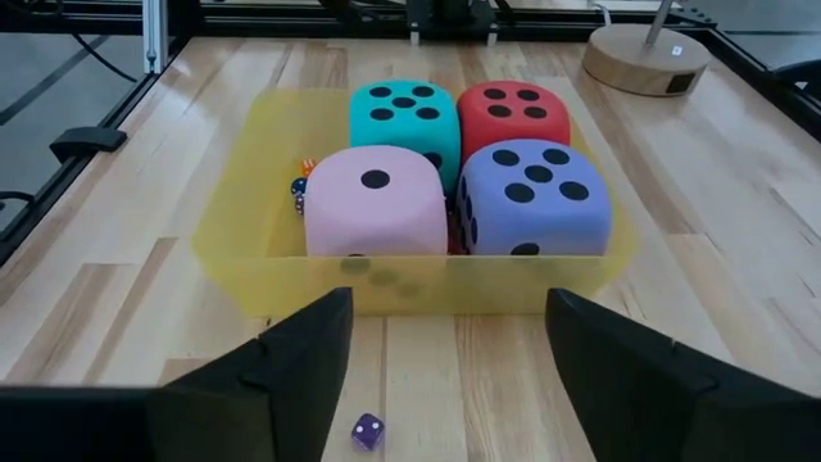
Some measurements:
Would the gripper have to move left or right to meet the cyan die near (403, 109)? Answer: left
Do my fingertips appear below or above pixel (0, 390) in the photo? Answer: above
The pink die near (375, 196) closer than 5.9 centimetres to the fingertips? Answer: no
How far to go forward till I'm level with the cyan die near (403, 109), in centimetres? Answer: about 21.5 centimetres
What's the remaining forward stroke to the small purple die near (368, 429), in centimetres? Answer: about 7.0 centimetres
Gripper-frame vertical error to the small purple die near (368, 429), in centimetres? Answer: 11.5 centimetres down
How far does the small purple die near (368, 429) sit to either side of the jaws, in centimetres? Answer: 3.3 centimetres to the left
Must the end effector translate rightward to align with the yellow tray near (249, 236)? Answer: no
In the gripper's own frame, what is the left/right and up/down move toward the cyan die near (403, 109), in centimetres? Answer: 1.7 centimetres to the left / 3.3 centimetres up
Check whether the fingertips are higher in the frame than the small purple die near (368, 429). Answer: yes
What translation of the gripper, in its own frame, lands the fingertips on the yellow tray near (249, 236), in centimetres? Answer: 12.7 centimetres to the left / 5.1 centimetres down / 18.1 centimetres forward
